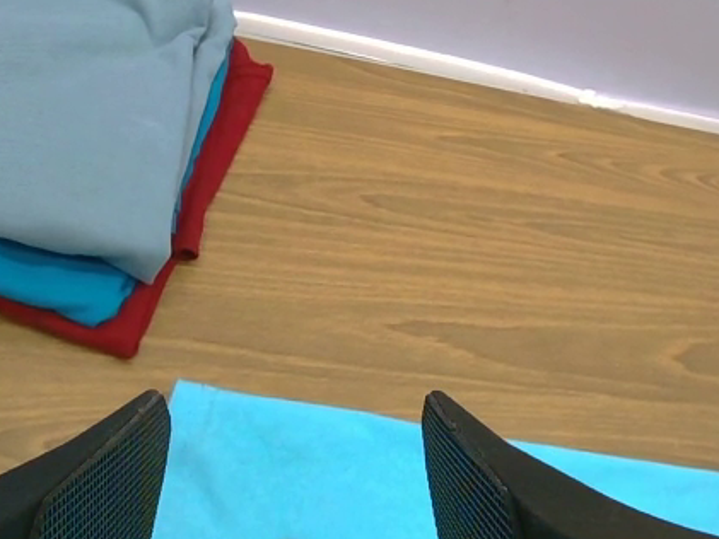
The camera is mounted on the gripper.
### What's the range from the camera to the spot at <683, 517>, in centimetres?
Its depth is about 35.1 centimetres.

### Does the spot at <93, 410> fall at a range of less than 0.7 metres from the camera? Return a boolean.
True

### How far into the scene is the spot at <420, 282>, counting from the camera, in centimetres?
Roughly 39.6 centimetres.

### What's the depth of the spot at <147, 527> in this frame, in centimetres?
I'd estimate 12.4 centimetres.

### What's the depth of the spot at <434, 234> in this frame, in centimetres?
The spot at <434, 234> sits about 42.3 centimetres away.

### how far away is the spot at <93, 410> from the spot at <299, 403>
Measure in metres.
Close to 0.096 metres.

